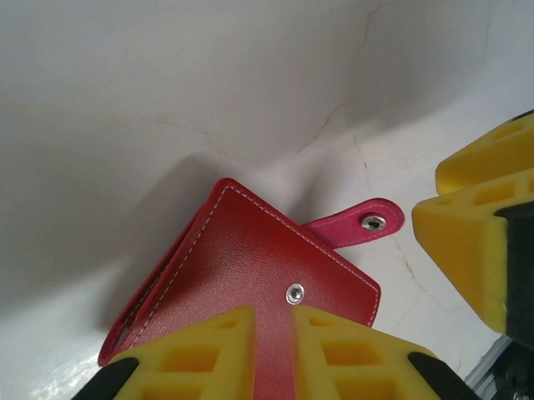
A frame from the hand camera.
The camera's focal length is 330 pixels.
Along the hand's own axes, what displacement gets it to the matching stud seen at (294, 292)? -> Right 9 mm, then down 23 mm, then forward 37 mm.
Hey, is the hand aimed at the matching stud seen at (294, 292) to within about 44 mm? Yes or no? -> Yes.
